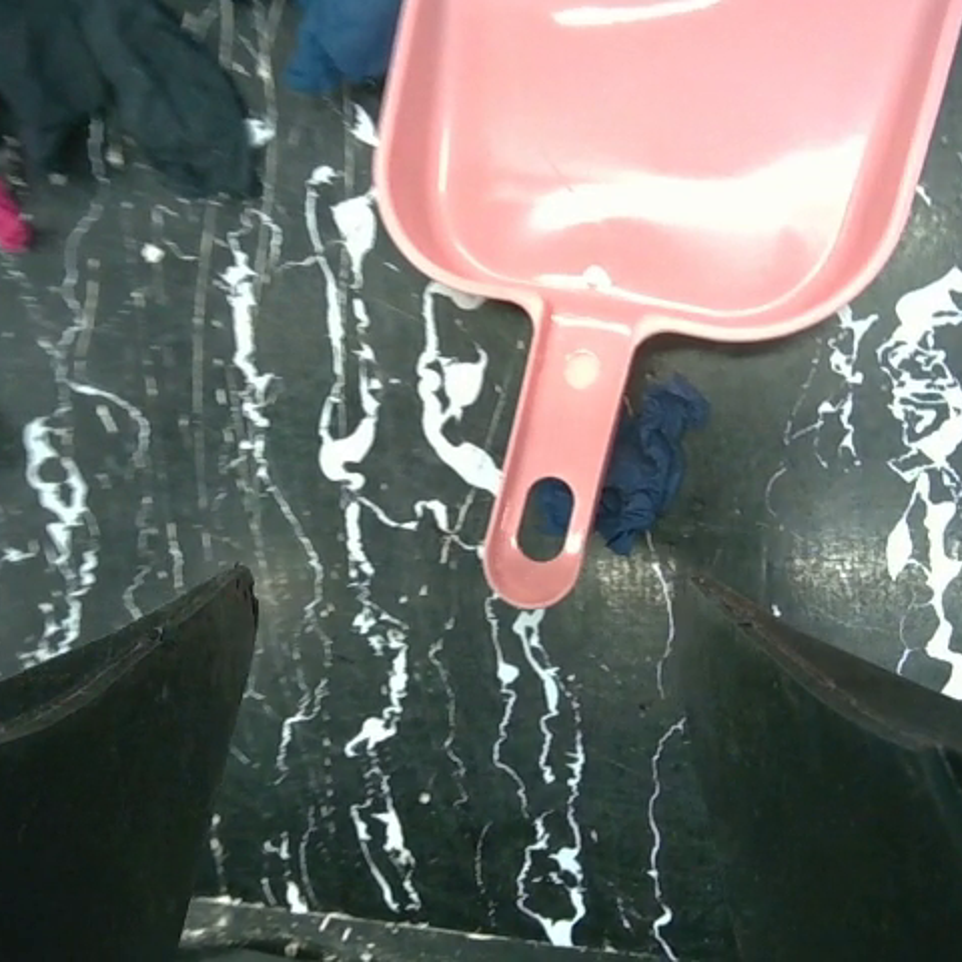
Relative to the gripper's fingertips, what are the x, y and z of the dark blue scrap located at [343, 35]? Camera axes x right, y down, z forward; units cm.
-3.5, -15.1, 7.7
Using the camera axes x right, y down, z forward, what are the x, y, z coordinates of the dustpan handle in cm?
3.0, -3.5, 20.9
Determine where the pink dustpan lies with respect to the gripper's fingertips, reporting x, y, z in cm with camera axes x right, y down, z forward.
4.8, -11.2, 7.7
